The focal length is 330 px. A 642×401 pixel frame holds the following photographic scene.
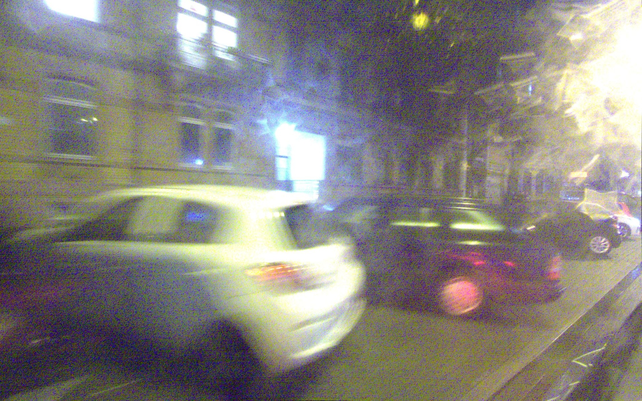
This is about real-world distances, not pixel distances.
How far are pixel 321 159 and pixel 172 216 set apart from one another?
42.9ft

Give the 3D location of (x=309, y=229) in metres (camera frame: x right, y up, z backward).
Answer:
(-0.07, -0.32, -3.38)

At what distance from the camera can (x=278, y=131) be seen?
15494mm

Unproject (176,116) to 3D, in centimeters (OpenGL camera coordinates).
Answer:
(-454, 250, -1072)

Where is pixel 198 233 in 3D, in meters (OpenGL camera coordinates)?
(-1.11, -0.33, -3.11)

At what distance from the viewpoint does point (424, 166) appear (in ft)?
68.9

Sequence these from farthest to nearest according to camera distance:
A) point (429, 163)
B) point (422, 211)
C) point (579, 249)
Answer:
point (429, 163), point (579, 249), point (422, 211)

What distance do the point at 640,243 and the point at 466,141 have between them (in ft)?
43.3

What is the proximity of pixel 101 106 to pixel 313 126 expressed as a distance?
787cm

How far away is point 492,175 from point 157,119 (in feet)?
83.2

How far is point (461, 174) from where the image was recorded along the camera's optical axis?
2323 centimetres

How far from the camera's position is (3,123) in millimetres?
8224

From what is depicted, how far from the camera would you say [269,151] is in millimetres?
13167

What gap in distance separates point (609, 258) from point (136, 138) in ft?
44.5

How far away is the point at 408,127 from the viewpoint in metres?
17.2

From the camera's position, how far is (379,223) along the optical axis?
4412 mm

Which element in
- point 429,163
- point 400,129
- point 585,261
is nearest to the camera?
point 585,261

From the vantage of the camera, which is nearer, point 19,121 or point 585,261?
point 585,261

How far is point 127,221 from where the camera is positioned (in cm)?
281

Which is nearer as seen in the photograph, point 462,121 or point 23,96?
point 23,96

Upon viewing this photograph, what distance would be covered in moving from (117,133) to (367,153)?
1093 centimetres

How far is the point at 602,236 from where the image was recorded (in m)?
9.09
